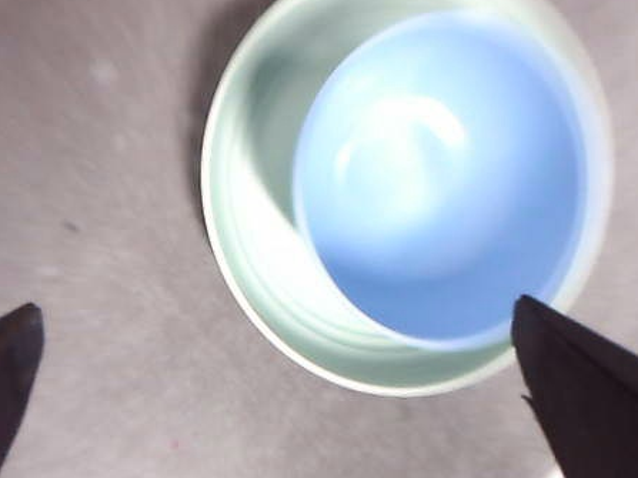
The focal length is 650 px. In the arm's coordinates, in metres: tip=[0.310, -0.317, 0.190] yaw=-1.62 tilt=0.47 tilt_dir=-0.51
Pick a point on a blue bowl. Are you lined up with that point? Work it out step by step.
Blue bowl: pixel (438, 171)
Spot straight below the gripper: (199, 252)
Error right in the image ≈ 0.116 m
Error up in the image ≈ 0.037 m
Image right, in the arm's axes = (cos(yaw), sin(yaw)) = (cos(-1.62), sin(-1.62)) = (-0.049, -0.999)
Image up, in the arm's axes = (-sin(yaw), cos(yaw)) = (0.999, -0.049)
Move = error right × image right + error up × image up = 0.116 × (-0.049, -0.999) + 0.037 × (0.999, -0.049) = (0.031, -0.118) m
New position = tip + move = (0.310, -0.317) + (0.031, -0.118) = (0.341, -0.435) m
Distance to move = √(0.031² + (-0.118)²) = 0.122 m
Lined up (within 0.02 m)? 0.122 ≥ 0.02, so no
